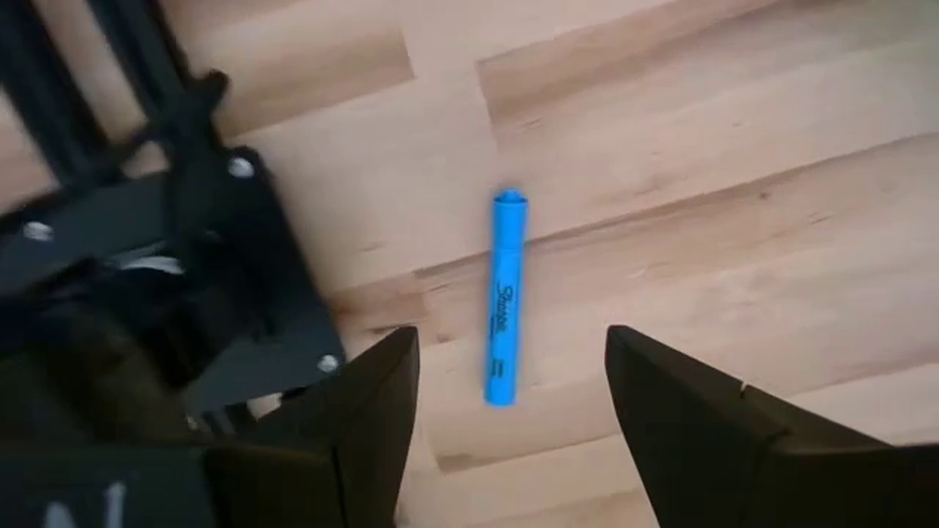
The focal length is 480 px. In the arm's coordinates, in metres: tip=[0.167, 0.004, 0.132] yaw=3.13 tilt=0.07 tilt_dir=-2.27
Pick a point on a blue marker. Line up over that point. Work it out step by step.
Blue marker: pixel (502, 298)
Where the gripper would land: (481, 220)
Gap right in the image ≈ 0.010 m
Gap up in the image ≈ -0.040 m
Image right, in the arm's axes = (cos(yaw), sin(yaw)) = (cos(3.13), sin(3.13)) = (-1.000, 0.012)
Image up, in the arm's axes = (-sin(yaw), cos(yaw)) = (-0.012, -1.000)
Move = gap right × image right + gap up × image up = 0.010 × (-1.000, 0.012) + (-0.040) × (-0.012, -1.000) = (-0.010, 0.040) m
Target = tip + move = (0.167, 0.004) + (-0.010, 0.040) = (0.157, 0.044) m
Length of the move = √((-0.010)² + 0.040²) = 0.041 m
Lined up before the move (within 0.02 m)? 0.041 ≥ 0.02, so no
